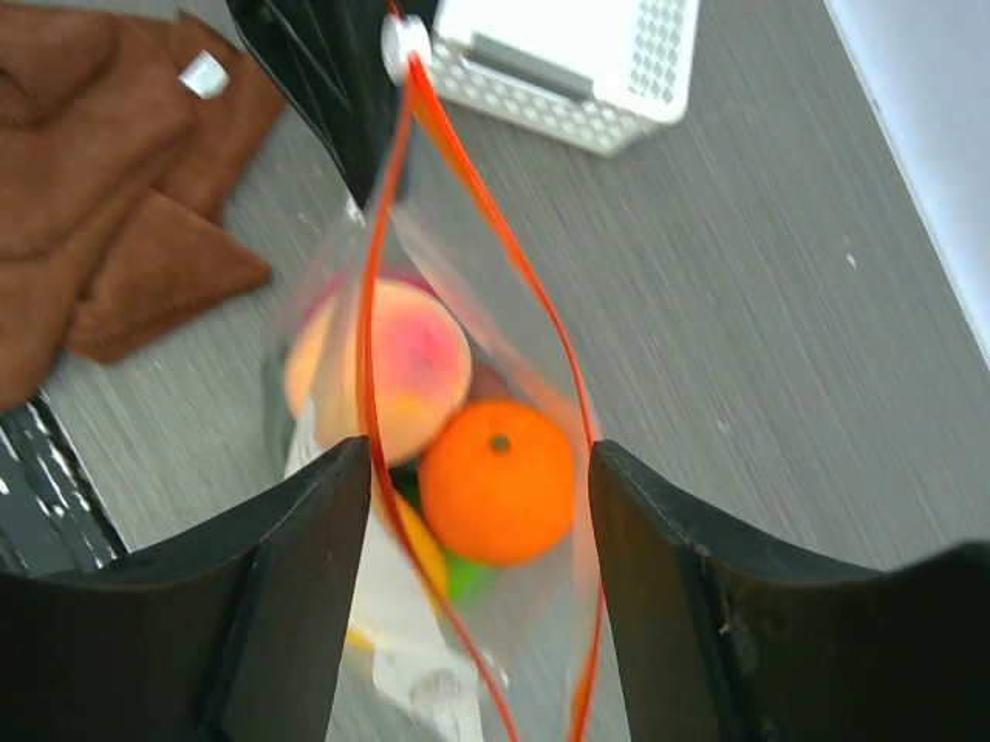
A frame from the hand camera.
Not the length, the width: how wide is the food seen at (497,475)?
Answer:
6.8 cm wide.
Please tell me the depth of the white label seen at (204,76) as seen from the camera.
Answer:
The white label seen at (204,76) sits about 35.6 cm away.
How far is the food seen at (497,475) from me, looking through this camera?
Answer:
Estimated at 25.9 cm.
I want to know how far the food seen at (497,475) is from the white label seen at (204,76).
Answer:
Somewhere around 29.5 cm.
